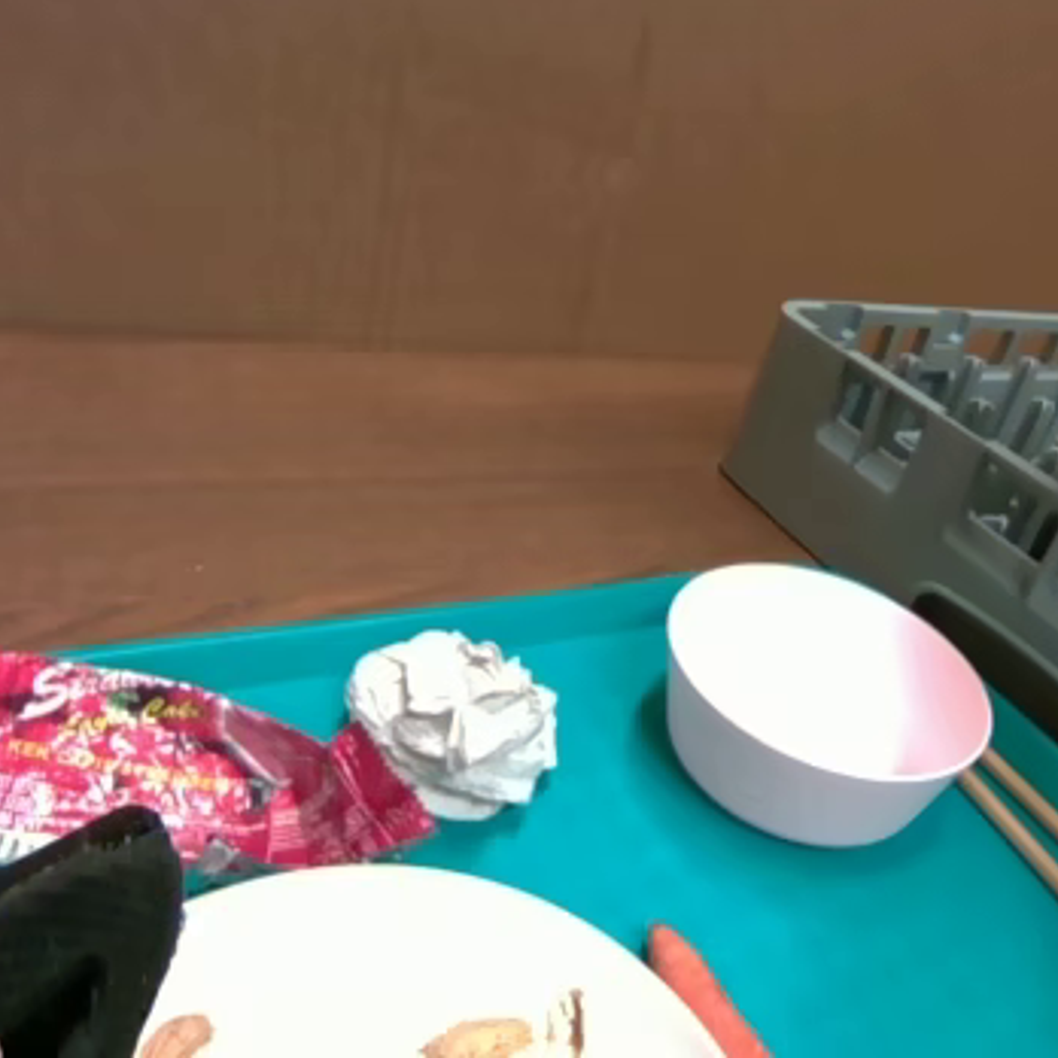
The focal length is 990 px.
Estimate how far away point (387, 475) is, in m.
0.492
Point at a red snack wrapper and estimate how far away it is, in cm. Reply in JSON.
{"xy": [89, 740], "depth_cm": 27.8}
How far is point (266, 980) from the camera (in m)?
0.243
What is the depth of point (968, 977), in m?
0.309
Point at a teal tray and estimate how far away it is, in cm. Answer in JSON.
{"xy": [895, 950], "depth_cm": 31.1}
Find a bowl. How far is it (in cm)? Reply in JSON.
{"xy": [828, 697], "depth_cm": 37.6}
